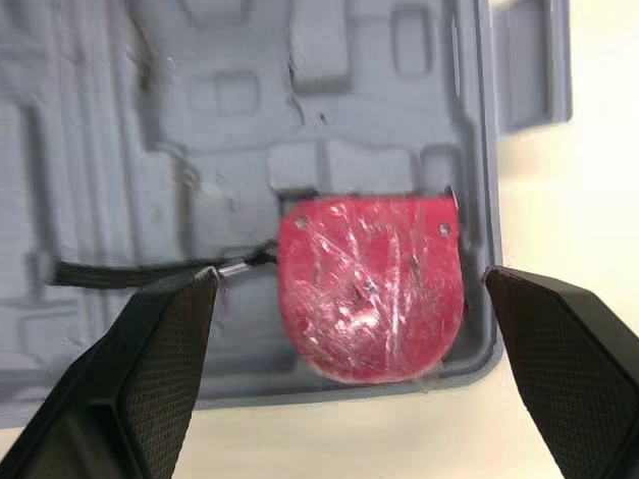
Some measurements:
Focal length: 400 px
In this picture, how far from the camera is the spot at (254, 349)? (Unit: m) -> About 0.137 m.
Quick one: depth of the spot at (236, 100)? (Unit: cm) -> It's roughly 13.6 cm from the lens.
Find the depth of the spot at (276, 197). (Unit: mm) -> Its depth is about 136 mm.
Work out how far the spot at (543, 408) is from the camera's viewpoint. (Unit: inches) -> Somewhere near 3.0 in.
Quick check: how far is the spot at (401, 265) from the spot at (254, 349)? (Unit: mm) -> Roughly 59 mm in a straight line.
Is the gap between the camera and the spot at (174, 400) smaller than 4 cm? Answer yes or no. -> no
